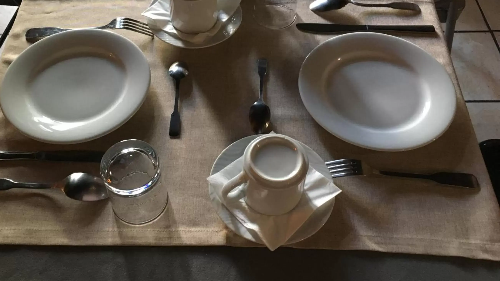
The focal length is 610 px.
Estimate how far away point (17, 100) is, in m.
0.868
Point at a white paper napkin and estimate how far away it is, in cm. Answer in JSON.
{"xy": [273, 224], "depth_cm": 73.5}
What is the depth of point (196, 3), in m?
0.909
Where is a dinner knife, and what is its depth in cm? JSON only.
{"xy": [361, 28], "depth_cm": 98.6}
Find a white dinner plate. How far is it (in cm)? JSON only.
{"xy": [377, 91], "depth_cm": 89.1}
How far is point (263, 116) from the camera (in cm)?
86.2
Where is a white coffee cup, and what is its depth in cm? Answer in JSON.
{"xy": [272, 174], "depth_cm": 69.7}
